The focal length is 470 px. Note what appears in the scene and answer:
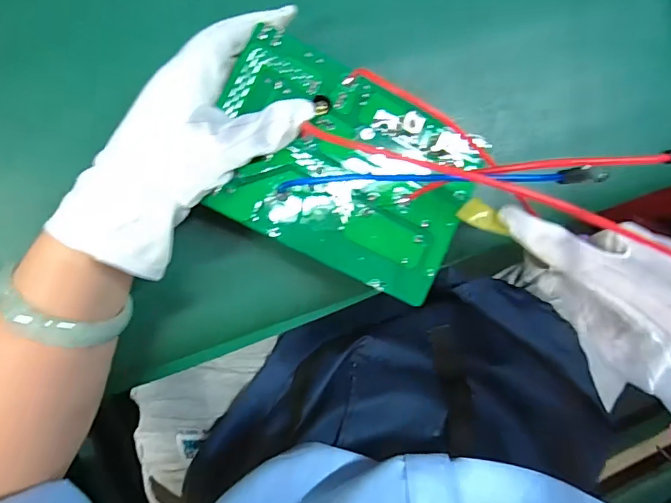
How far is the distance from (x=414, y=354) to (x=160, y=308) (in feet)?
0.860

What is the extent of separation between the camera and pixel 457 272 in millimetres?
653

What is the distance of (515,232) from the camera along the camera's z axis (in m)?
0.282

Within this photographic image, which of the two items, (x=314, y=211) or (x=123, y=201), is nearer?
(x=123, y=201)

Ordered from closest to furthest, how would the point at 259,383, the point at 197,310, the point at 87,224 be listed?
1. the point at 87,224
2. the point at 197,310
3. the point at 259,383

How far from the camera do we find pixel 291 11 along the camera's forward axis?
0.276 m

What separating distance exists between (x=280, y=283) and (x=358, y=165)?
4.22 inches

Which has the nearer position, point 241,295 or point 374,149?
point 374,149

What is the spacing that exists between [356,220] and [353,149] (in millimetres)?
43

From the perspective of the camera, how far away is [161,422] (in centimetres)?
42.6

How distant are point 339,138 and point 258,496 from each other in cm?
21.2

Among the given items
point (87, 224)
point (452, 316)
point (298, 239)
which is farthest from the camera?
point (452, 316)

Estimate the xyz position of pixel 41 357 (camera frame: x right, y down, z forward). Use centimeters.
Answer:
(-15.9, 5.7, 25.2)

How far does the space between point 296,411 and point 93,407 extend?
0.557ft

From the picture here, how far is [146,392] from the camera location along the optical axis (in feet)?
1.418

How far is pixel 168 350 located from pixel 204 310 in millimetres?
34

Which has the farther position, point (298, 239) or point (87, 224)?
point (298, 239)

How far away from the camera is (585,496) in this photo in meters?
0.307

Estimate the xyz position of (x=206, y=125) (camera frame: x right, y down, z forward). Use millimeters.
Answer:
(-64, -63, 227)

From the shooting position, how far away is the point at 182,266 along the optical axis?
30.7 centimetres

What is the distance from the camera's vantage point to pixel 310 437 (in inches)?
15.73

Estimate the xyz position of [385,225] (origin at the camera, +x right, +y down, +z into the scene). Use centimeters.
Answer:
(3.0, -1.6, 28.5)

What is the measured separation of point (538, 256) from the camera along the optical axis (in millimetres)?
278
